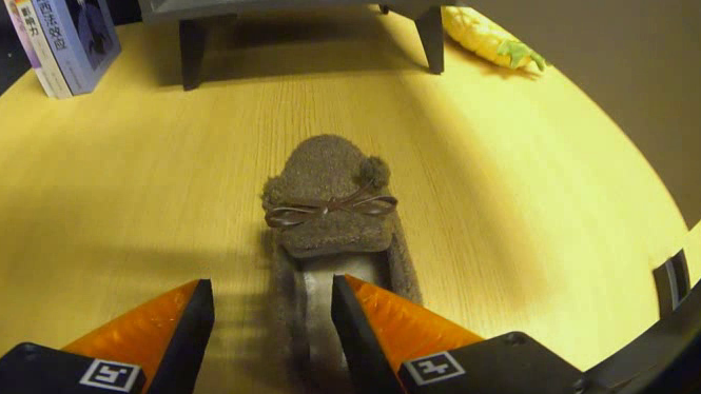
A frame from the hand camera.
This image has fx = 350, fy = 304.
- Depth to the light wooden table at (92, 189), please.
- About 0.28 m from the camera.
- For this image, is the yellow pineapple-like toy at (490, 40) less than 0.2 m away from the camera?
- no
